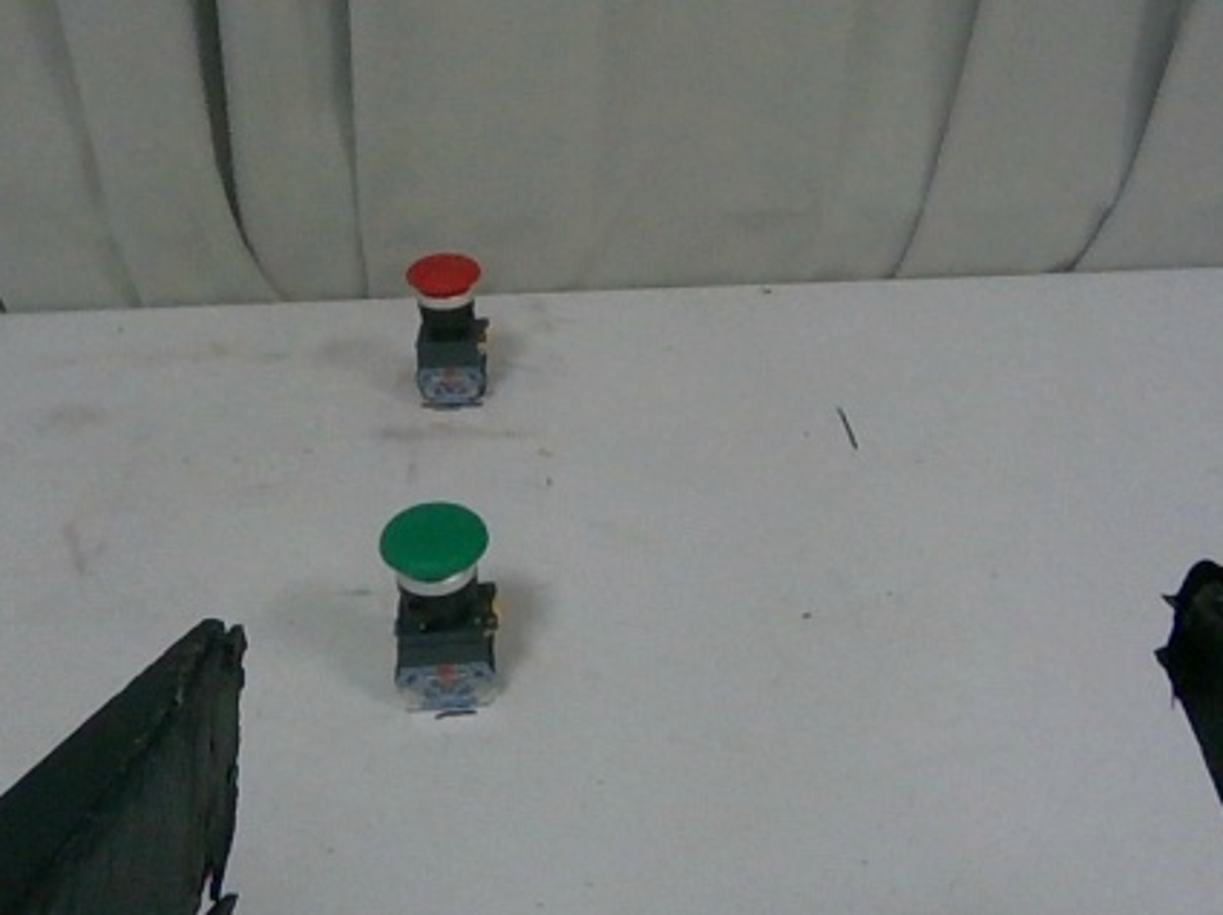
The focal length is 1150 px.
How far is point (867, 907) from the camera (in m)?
0.365
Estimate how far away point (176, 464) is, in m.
0.575
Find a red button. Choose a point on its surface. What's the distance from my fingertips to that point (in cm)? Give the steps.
Where the fingertips would meet: at (661, 625), depth ≈ 10.0 cm
Red button: at (444, 274), depth ≈ 58.6 cm
Forward = object depth - fingertip depth = 58.6 - 10.0 = 48.6 cm
Right of the fingertips ≈ -7.2 cm
Down from the fingertips ≈ -7.0 cm
Distance = √(forward² + right² + down²) = √(48.6² + (-7.2)² + (-7.0)²) = 49.6 cm
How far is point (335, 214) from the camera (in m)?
0.678
